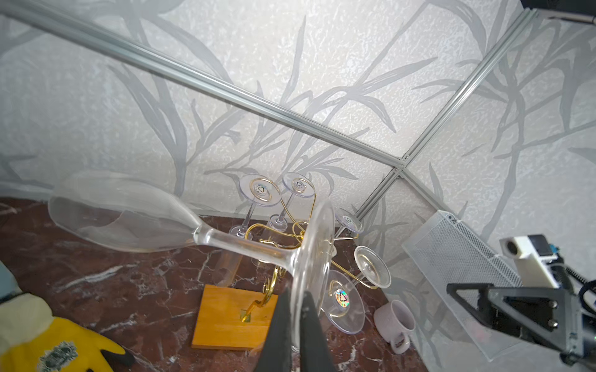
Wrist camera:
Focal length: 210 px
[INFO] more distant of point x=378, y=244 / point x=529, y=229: point x=378, y=244
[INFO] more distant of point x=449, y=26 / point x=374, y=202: point x=374, y=202
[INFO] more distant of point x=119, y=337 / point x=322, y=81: point x=322, y=81
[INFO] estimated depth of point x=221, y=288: 522 mm
